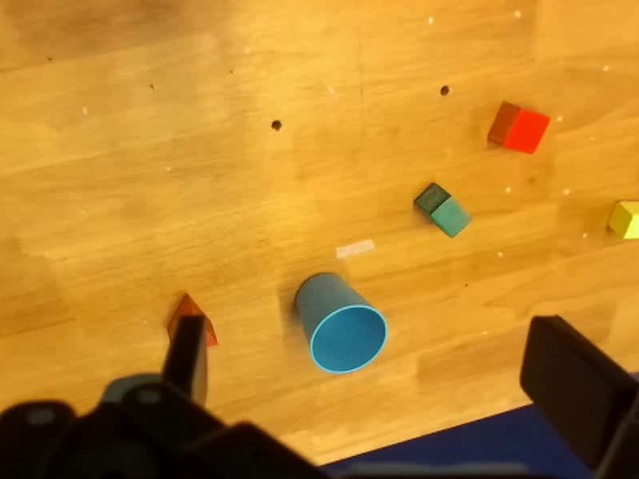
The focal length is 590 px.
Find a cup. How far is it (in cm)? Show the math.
Position in the image: (329, 300)
Endpoints: (297, 293), (372, 360)
Size in the image = √((372 - 297)² + (360 - 293)²) = 101 px
Real size ≈ 10.4 cm
Distance = focal length × real size / size in the image = 590 × 10.4 / 101 = 60.8 cm
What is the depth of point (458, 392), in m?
0.771
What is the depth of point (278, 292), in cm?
63.6
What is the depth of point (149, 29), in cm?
48.7
